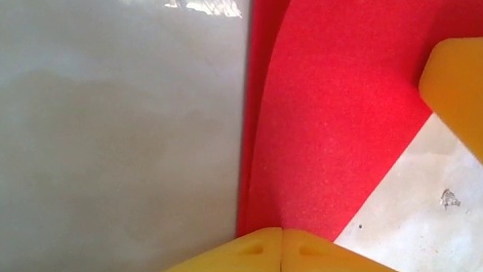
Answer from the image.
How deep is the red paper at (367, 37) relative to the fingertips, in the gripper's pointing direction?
0.018 m.
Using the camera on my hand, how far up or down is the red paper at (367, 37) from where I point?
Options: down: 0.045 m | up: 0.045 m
up: 0.045 m
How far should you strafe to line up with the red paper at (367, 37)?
Right: 0.019 m.
